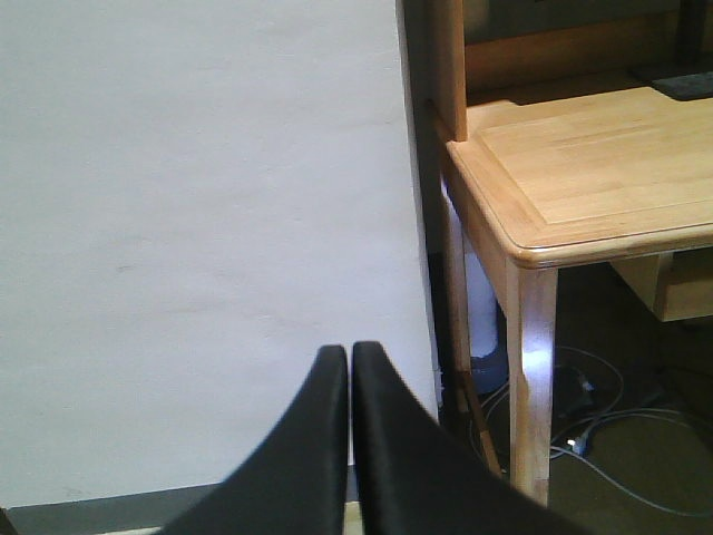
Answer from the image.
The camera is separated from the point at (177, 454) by 1.053 m.
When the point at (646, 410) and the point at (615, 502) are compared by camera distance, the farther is the point at (646, 410).
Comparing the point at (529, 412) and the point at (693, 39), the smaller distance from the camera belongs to the point at (529, 412).
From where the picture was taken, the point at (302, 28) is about 0.684 m away.
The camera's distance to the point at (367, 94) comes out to 0.724 m.
